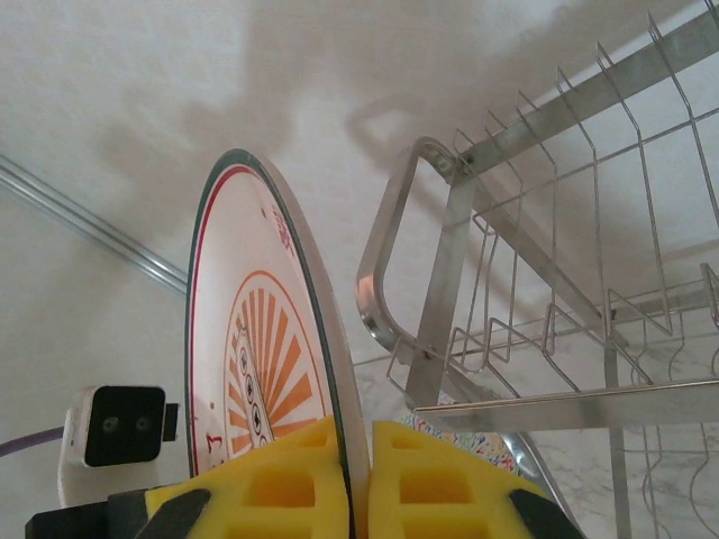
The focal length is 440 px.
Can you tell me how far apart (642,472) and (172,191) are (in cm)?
70.4

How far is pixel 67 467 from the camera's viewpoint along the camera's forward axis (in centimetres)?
23.1

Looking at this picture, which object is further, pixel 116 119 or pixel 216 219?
pixel 116 119

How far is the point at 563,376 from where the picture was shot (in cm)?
57.5

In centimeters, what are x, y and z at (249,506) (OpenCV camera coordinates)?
(-1.5, 3.2, 6.1)

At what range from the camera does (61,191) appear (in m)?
0.749

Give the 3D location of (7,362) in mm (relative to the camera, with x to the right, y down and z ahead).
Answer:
(-546, 138, 680)

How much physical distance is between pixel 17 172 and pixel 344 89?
2.050 feet

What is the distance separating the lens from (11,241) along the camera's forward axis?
2.403ft

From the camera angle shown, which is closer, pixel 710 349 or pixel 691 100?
pixel 691 100

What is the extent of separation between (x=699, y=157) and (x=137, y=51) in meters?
0.586

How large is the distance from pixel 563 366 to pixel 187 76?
1.975 ft

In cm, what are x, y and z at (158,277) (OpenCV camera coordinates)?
(-39.0, 0.9, 85.8)

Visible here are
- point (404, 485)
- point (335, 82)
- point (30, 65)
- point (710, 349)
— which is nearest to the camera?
point (404, 485)

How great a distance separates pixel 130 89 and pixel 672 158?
59.6 cm

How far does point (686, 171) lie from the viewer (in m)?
0.434

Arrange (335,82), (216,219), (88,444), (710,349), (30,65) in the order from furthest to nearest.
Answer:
(30,65), (710,349), (335,82), (88,444), (216,219)

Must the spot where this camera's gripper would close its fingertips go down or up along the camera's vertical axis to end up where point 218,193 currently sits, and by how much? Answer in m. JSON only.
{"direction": "up", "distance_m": 0.065}

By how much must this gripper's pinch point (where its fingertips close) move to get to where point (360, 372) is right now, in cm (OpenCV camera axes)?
(0.1, 18.0, 87.1)

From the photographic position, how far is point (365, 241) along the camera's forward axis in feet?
2.101

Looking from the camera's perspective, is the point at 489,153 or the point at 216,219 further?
the point at 489,153

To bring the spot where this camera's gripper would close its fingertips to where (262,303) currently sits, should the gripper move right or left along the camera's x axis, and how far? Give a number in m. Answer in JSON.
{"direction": "left", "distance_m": 0.034}

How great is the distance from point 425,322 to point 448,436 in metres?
0.434

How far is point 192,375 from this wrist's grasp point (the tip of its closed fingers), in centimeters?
14.7

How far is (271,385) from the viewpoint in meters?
0.149

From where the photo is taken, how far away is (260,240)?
0.144 m

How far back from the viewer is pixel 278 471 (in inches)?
2.78
